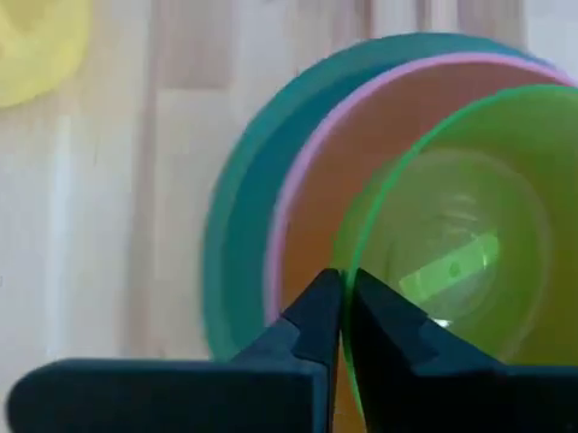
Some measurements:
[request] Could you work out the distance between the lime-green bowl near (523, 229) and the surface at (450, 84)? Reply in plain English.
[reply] The distance of the lime-green bowl near (523, 229) from the surface at (450, 84) is about 6.1 cm.
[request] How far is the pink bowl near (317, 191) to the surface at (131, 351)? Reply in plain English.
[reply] The distance of the pink bowl near (317, 191) from the surface at (131, 351) is about 13.9 cm.
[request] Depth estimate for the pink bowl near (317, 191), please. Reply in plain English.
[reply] Measured from the camera, the pink bowl near (317, 191) is 12.7 cm away.
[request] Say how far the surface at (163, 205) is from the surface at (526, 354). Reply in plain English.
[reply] The estimated distance from the surface at (526, 354) to the surface at (163, 205) is 18.2 cm.
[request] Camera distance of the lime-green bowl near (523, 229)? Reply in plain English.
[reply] The range from the camera to the lime-green bowl near (523, 229) is 14.3 cm.
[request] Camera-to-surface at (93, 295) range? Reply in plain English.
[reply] From where the picture was taken, the surface at (93, 295) is about 20.5 cm away.
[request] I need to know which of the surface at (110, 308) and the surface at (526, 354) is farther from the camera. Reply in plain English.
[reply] Of the surface at (110, 308) and the surface at (526, 354), the one farther from the camera is the surface at (110, 308).
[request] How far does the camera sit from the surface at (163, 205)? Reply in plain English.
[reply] The estimated depth of the surface at (163, 205) from the camera is 21.3 cm.
